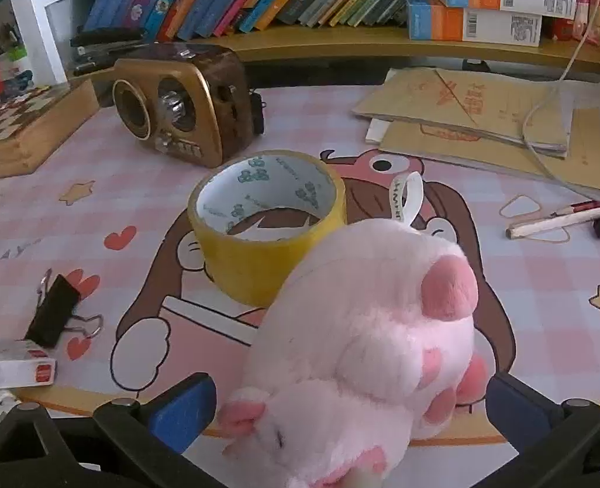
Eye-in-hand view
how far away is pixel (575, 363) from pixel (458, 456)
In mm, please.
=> Around 75mm, point to point.
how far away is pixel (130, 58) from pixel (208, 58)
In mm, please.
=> Around 92mm, point to point.
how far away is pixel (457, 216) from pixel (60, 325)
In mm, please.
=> Around 249mm, point to point.
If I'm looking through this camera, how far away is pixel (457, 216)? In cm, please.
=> Maybe 25.7cm.
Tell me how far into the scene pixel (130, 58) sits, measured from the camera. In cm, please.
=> Looks like 32.3cm.
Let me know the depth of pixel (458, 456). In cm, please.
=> It's roughly 15.1cm from the lens.
